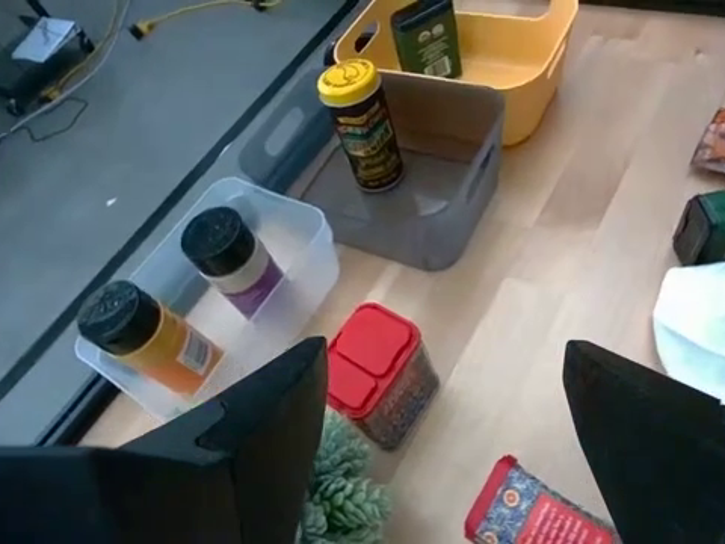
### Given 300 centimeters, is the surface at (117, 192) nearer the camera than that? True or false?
true

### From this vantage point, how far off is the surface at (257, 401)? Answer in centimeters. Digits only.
7

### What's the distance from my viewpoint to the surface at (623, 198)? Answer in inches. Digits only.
15

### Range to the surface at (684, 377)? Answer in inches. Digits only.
11

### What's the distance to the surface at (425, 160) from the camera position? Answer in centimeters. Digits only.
47

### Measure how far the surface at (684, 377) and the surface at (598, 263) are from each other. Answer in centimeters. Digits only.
11

